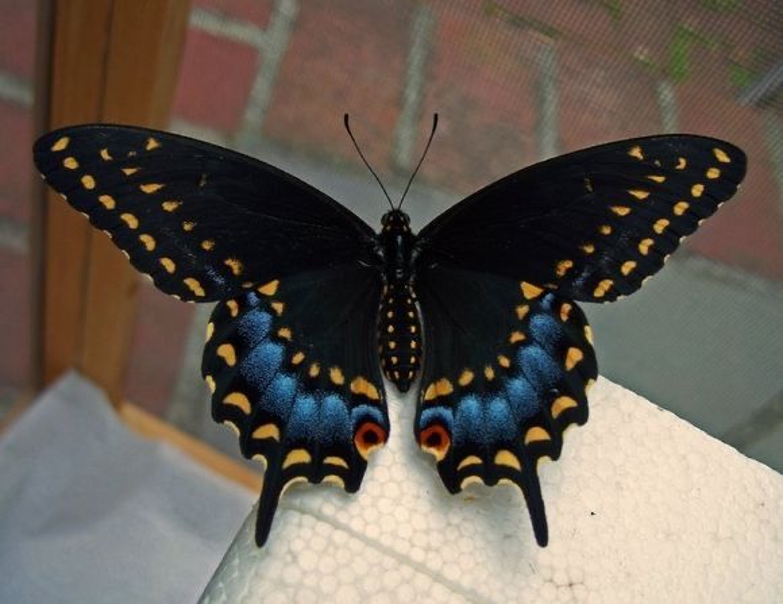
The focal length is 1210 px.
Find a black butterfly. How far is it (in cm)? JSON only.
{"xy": [396, 292], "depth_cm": 15.8}
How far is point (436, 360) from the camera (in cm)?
15.1
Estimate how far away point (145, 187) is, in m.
0.15
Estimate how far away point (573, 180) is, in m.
0.15
